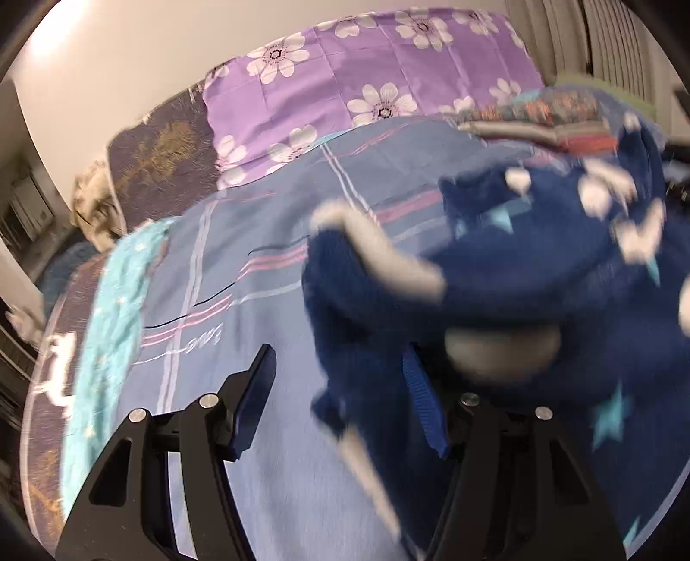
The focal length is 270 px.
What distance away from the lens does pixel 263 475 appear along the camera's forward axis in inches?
5.68

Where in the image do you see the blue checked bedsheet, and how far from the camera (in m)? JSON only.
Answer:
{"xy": [268, 224], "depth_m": 0.382}

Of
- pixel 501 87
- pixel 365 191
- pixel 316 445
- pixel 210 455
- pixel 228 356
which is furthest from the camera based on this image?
pixel 501 87

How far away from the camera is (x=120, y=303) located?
0.37m

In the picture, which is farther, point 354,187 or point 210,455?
point 354,187

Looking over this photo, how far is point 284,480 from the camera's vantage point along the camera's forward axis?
13.8 centimetres

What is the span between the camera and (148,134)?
2.413 ft

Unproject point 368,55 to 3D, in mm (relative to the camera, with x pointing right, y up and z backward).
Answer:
(95, 818, -701)

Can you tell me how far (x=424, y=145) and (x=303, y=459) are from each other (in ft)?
1.77

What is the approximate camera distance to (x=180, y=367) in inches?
10.76

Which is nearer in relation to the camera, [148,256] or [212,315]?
[212,315]

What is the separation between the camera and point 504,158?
33.8 centimetres

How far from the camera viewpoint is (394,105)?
0.76m

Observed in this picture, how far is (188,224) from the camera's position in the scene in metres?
0.50

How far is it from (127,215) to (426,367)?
1.20m

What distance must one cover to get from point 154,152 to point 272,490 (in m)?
1.14

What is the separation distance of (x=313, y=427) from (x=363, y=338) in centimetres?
9.4

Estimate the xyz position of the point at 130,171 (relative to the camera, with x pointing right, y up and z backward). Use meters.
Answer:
(-0.862, 0.450, -0.758)
